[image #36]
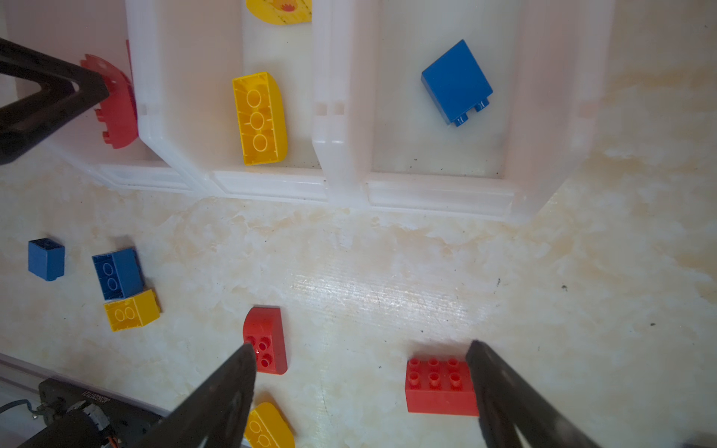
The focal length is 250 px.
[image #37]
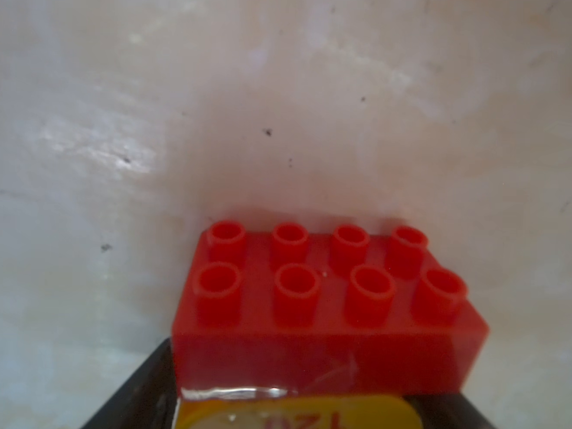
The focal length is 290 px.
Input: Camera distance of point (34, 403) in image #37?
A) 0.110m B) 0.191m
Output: A
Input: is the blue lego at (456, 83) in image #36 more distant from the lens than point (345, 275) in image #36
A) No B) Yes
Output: A
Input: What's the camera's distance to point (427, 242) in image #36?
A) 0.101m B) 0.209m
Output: B
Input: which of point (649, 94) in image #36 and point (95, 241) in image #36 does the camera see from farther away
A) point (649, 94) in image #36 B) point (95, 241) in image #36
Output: B
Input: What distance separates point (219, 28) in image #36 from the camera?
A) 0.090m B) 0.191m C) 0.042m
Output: B
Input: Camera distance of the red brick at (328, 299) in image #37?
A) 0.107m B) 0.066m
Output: B
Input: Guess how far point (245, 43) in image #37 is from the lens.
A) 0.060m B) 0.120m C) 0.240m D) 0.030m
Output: A
